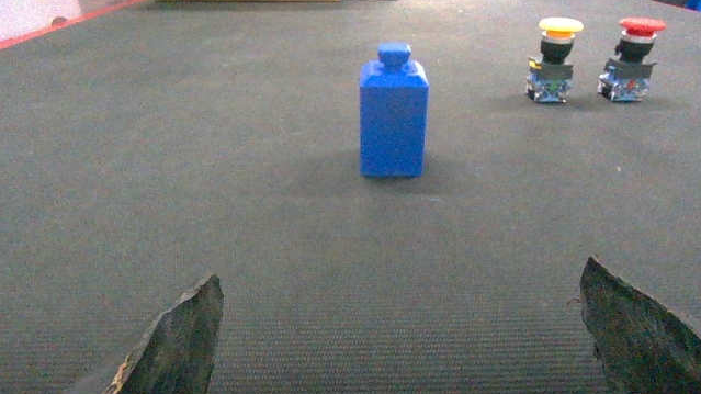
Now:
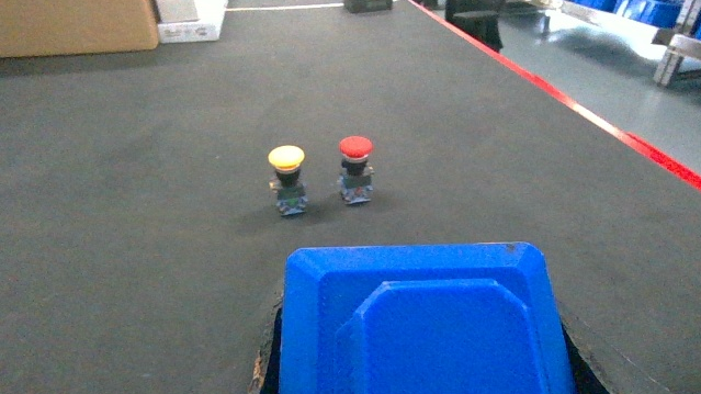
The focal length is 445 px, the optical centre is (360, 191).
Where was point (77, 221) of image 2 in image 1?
[309, 89]
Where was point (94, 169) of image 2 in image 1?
[312, 61]
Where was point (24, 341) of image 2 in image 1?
[288, 158]
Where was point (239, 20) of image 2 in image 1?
out of view
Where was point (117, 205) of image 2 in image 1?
[346, 83]
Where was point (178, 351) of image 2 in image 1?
[465, 185]
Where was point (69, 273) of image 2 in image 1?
[316, 119]
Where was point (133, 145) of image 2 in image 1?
[343, 51]
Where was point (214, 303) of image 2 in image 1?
[490, 155]
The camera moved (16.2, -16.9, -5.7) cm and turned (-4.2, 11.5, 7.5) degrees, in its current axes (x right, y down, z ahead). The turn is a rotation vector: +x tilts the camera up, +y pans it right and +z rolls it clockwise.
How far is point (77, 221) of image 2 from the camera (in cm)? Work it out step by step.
Match in image 1: (309, 89)
Lens distortion: small
Without the rotation = (309, 89) rotated by (4.2, -11.5, -7.5) degrees = (197, 62)
Disparity in y = 62 − 221 = -159 px
Pixels from centre = 62 − 191 = -129 px
Depth = (focal length × move down − pixels from centre × move ahead) ÷ disparity = (445 × (-16.9) − (-129) × (-5.7)) ÷ (-159) = (-7520.5 − 735.3) ÷ (-159) = -8255.8 ÷ (-159) = 51.9 cm
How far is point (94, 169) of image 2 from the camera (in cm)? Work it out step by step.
Match in image 1: (312, 61)
Lens distortion: small
Without the rotation = (312, 61) rotated by (4.2, -11.5, -7.5) degrees = (196, 32)
Disparity in y = 32 − 169 = -137 px
Pixels from centre = 32 − 191 = -159 px
Depth = (focal length × move down − pixels from centre × move ahead) ÷ disparity = (445 × (-16.9) − (-159) × (-5.7)) ÷ (-137) = (-7520.5 − 906.3) ÷ (-137) = -8426.8 ÷ (-137) = 61.5 cm
